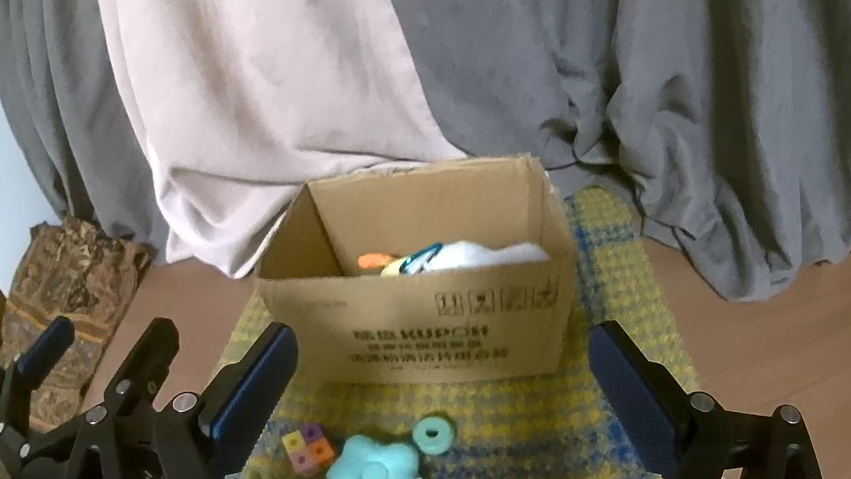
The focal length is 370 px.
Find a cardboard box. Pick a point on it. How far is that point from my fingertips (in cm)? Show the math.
Where the fingertips would meet: at (445, 321), depth ≈ 12.9 cm
Cardboard box: at (494, 320), depth ≈ 25.6 cm
Ahead = object depth - fingertip depth = 25.6 - 12.9 = 12.7 cm
Right of the fingertips ≈ 3.6 cm
Down from the fingertips ≈ 3.5 cm
Distance = sqrt(ahead^2 + right^2 + down^2) = sqrt(12.7^2 + 3.6^2 + 3.5^2) = 13.7 cm
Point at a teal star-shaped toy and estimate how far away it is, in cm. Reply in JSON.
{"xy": [372, 475], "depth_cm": 23.0}
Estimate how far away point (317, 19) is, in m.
0.353
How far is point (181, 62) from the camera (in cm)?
31.8
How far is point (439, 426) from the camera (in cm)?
27.2
